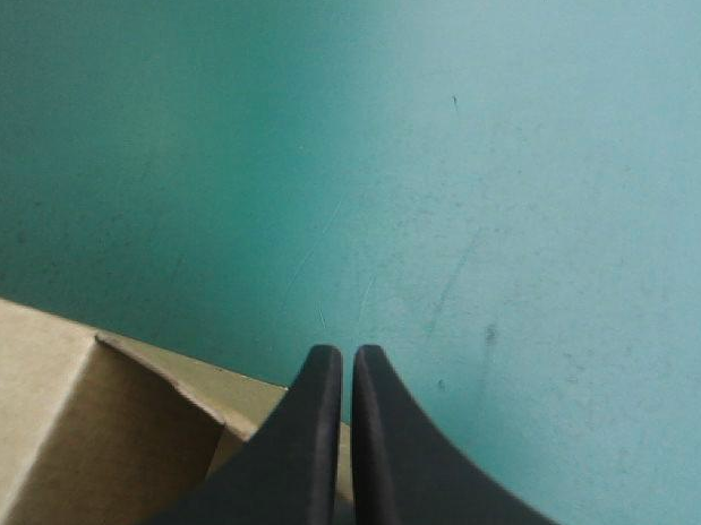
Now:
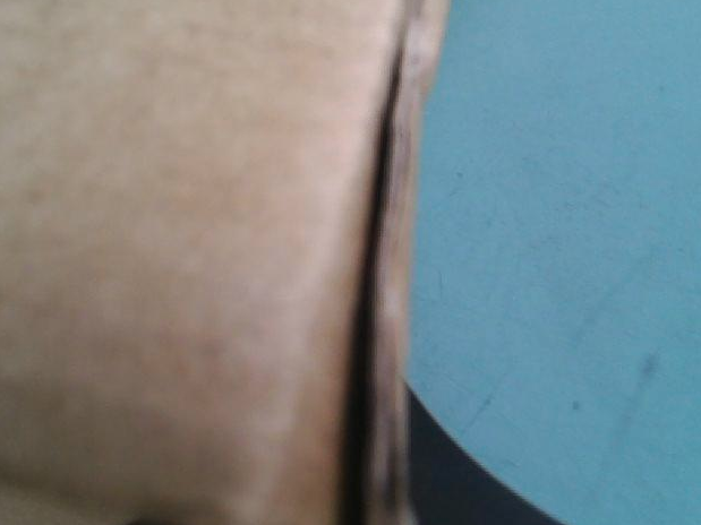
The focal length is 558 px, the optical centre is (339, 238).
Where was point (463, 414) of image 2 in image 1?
hidden
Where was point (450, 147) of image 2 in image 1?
[302, 207]
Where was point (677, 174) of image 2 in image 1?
[483, 167]
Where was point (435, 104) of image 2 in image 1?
[283, 175]
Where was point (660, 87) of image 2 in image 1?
[456, 96]
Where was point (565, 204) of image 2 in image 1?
[399, 223]
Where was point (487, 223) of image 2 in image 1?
[343, 259]
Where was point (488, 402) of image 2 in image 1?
hidden
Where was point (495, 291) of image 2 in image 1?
[361, 311]
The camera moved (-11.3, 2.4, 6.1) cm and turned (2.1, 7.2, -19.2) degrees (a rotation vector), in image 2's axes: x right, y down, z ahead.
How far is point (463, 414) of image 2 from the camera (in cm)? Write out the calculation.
In image 1: hidden, so can't triangulate
Depth ~ 23.6 cm
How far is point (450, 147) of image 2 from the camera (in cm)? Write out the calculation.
In image 1: (302, 207)
Lens distortion: small
With the camera's turn undone = (302, 207) rotated by (-2.1, -7.2, 19.2) degrees = (241, 204)
Disparity in x = 241 - 450 = -209 px
Pixels from centre = 241 - 339 = -98 px
Depth = (focal length * move right - pixels from centre * move ahead) / disparity = (558 * (-11.3) - (-98) * 6.1) / (-209) = (-6305.4 - (-597.8)) / (-209) = -5707.6 / (-209) = 27.3 cm
